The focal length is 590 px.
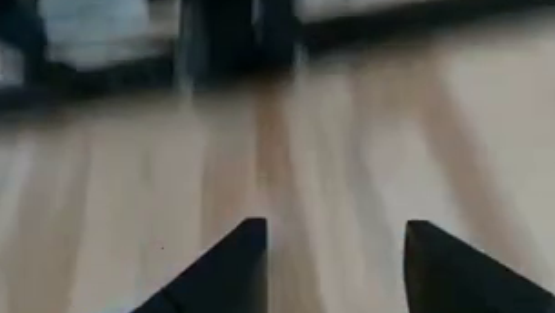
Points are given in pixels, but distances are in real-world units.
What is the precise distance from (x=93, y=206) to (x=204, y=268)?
1.302ft

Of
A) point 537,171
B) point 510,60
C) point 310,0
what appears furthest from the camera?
point 310,0

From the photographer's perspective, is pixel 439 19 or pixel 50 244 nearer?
pixel 50 244

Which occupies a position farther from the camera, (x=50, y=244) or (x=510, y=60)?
(x=510, y=60)

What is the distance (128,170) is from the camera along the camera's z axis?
484 millimetres

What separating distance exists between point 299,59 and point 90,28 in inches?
11.00

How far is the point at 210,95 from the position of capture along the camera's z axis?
1.781ft

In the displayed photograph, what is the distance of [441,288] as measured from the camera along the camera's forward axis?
0.275ft

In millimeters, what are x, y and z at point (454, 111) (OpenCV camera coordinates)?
(139, -35, 464)

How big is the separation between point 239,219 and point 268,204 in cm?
2.3

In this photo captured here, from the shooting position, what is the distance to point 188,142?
1.629 feet

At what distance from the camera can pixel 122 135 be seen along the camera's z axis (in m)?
0.52

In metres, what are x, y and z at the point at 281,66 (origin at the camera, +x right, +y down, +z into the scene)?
(0.003, -0.083, 0.545)

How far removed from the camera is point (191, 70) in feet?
1.80

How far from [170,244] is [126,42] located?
0.29 metres

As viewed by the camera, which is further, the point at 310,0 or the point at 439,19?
the point at 310,0

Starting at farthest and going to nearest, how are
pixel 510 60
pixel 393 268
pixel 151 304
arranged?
pixel 510 60, pixel 393 268, pixel 151 304

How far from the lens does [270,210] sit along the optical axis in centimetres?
42.0

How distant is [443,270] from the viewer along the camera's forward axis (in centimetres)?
8.3

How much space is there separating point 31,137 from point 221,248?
50.3cm

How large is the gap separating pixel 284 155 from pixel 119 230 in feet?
0.45

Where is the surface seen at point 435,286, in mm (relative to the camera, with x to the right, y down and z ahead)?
(23, 19, 86)

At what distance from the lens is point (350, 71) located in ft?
1.74
